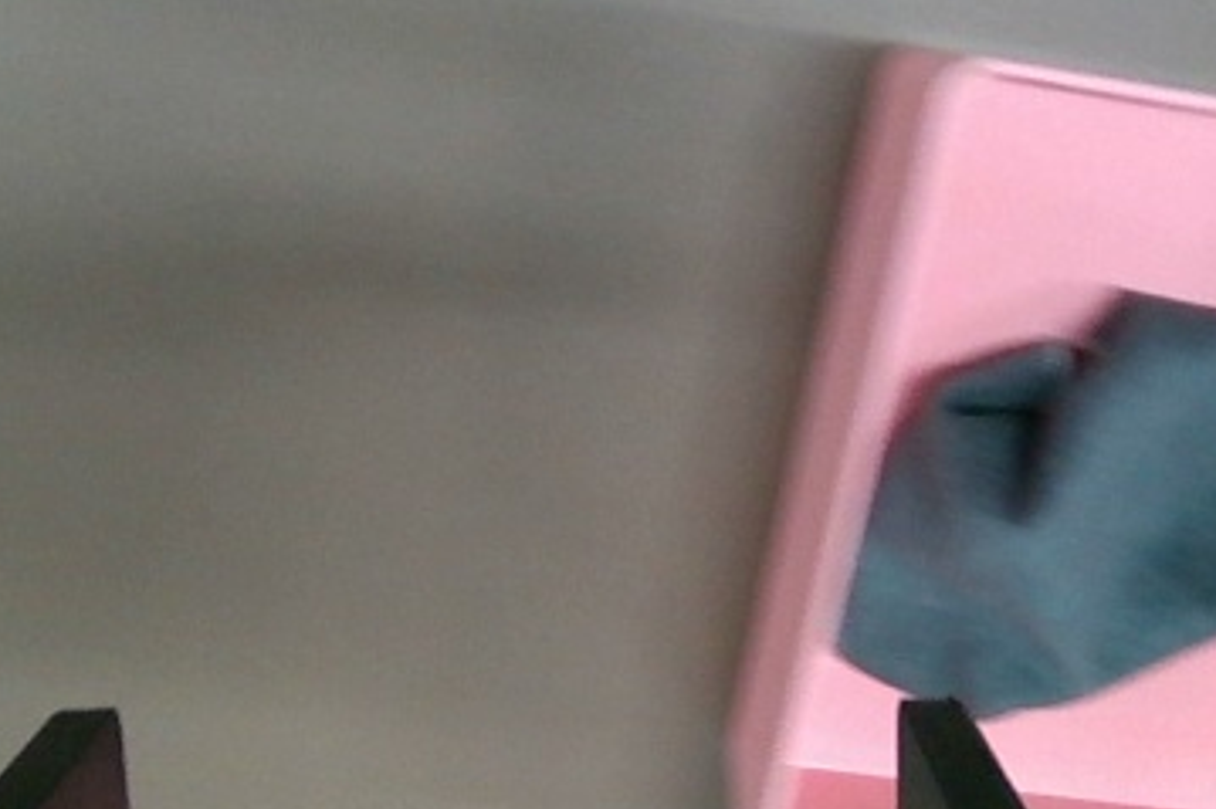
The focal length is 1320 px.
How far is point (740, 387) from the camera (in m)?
0.50
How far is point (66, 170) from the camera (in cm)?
46.7
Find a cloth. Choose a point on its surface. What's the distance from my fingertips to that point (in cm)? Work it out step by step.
Where the fingertips would meet: pixel (518, 722), depth ≈ 16.4 cm
Cloth: pixel (1105, 499), depth ≈ 48.1 cm
Ahead = object depth - fingertip depth = 48.1 - 16.4 = 31.7 cm
Right of the fingertips ≈ 19.5 cm
Down from the fingertips ≈ 3.4 cm
Total distance = sqrt(ahead^2 + right^2 + down^2) = sqrt(31.7^2 + 19.5^2 + 3.4^2) = 37.4 cm
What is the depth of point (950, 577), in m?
0.50
